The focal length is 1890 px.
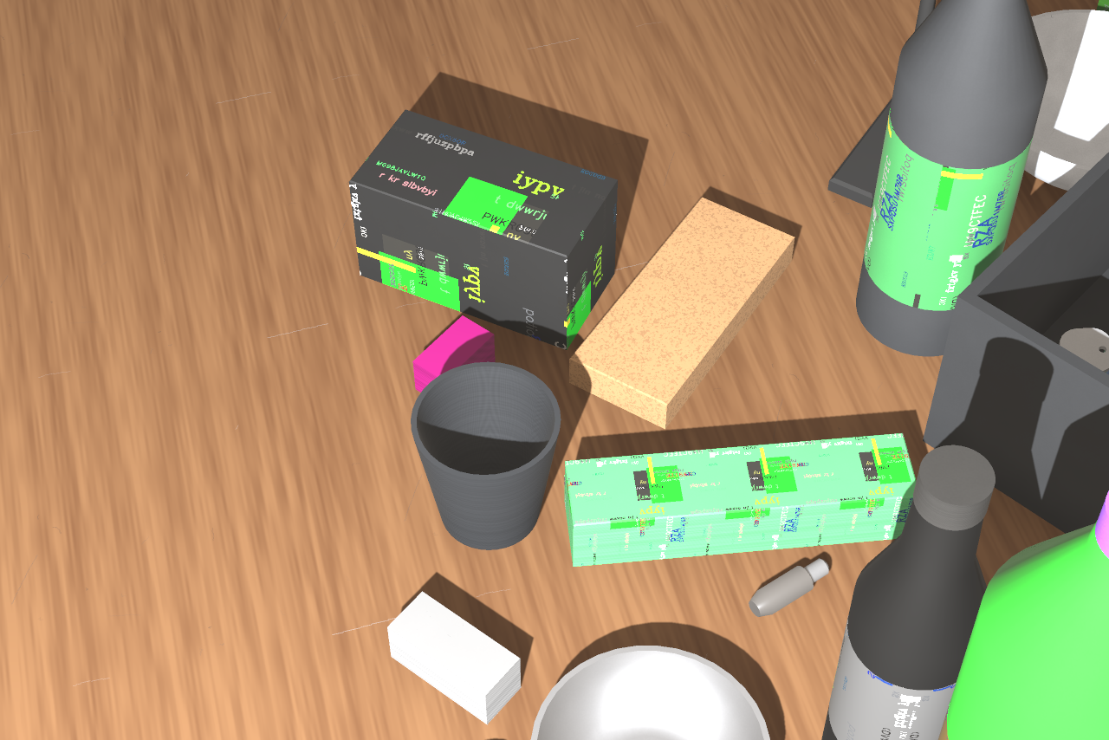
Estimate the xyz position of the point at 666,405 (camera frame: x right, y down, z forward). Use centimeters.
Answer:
(6.2, 1.9, 104.1)

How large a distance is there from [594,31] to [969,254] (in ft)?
1.180

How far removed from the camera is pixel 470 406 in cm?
100.3

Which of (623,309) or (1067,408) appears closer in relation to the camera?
(1067,408)

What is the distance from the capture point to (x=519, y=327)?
3.608 feet

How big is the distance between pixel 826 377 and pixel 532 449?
0.187 metres

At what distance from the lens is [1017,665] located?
2.239 feet

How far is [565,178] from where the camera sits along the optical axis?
107.3 cm

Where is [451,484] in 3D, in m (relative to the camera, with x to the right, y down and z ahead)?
(-0.052, 0.058, 0.952)

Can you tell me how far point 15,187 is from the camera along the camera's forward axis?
118.3 cm

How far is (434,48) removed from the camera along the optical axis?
49.87 inches

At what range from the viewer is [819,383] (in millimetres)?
1080

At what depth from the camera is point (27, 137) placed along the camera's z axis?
1.212 meters

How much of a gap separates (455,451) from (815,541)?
0.198 metres

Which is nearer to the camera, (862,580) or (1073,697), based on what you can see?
(1073,697)

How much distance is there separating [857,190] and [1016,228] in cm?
10.0

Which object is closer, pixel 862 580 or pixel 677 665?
pixel 862 580
